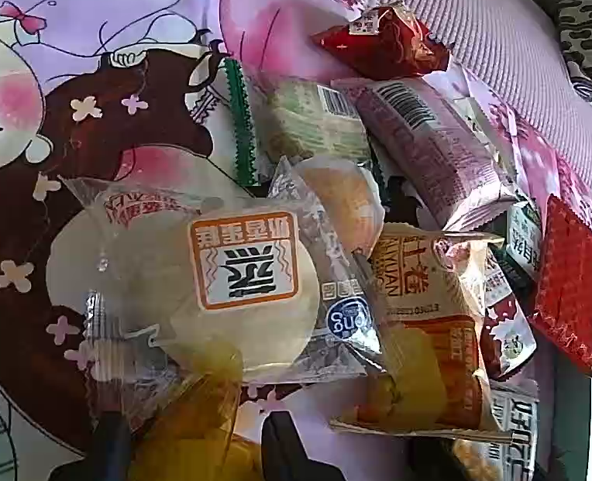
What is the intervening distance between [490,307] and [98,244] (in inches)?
7.05

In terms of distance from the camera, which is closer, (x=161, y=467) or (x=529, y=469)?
(x=161, y=467)

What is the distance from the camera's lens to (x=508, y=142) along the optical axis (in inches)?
14.38

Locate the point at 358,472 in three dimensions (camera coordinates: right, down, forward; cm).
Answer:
(2.8, 8.9, 17.0)

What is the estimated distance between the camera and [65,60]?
0.18 meters

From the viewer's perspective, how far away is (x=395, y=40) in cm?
26.0

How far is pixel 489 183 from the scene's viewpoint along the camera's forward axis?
23.1 cm

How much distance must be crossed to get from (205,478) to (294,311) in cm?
5.3

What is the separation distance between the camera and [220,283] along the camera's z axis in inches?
4.95

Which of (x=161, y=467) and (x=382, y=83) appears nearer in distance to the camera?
(x=161, y=467)

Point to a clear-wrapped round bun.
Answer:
(224, 299)

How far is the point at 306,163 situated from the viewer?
194 mm

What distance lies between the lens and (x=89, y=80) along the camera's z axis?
0.18 metres

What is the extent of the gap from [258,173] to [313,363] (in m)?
0.09

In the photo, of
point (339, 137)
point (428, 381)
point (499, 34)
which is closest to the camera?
point (428, 381)

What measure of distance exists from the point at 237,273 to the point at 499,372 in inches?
5.83

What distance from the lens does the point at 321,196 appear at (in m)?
0.18

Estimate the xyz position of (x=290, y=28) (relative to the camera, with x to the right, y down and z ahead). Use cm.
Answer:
(0.2, -12.9, 27.1)
